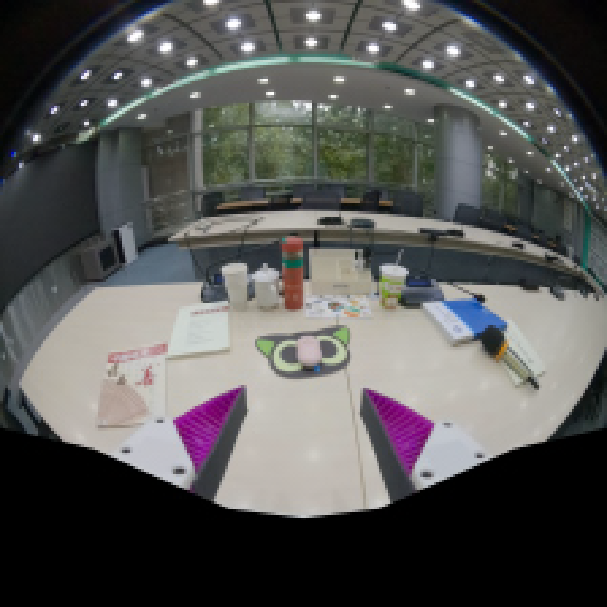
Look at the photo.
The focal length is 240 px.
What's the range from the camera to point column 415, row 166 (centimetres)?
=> Its depth is about 458.8 cm.
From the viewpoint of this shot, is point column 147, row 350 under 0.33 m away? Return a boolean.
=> False
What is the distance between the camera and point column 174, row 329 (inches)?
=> 25.3 in, roughly.
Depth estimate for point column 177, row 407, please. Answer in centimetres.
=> It's 41.4 cm away.
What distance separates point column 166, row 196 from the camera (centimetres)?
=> Its depth is about 435.4 cm.
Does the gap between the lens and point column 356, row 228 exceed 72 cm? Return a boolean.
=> True
